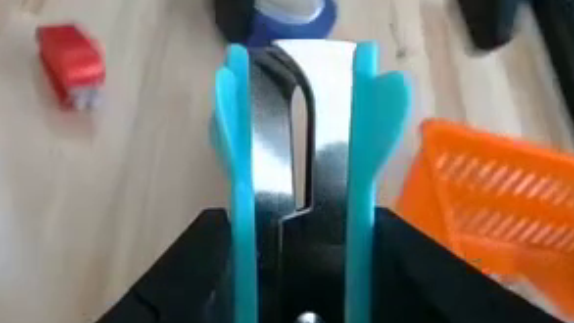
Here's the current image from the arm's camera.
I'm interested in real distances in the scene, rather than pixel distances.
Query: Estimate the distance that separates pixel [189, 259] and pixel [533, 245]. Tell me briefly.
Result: approx 10.3 in
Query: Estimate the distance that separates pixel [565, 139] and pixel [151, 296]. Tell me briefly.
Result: approx 14.0 in
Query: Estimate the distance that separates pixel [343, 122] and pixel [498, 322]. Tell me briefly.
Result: approx 1.5 in
